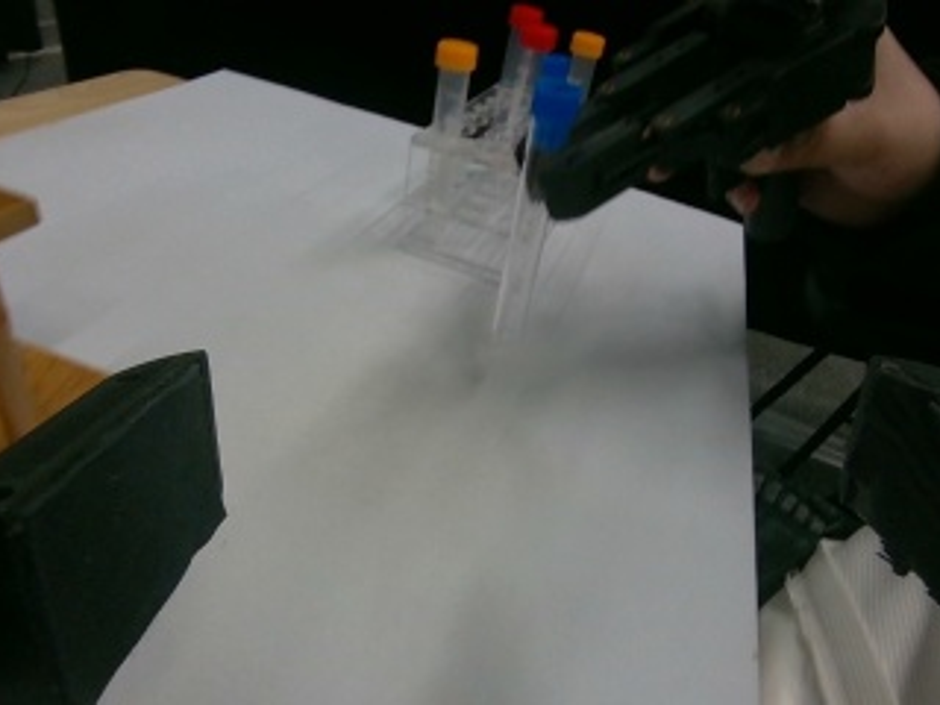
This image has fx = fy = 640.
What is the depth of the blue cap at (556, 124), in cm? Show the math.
True span ≈ 2.2 cm
Opposite edges: (556, 80), (556, 148)
Span in the image = 148 - 80 = 68 px
Depth = focal length · true span / span in the image = 640 · 2.2 / 68 = 20.7 cm
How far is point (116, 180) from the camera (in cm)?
40.6
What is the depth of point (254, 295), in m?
0.335
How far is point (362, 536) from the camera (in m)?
0.230
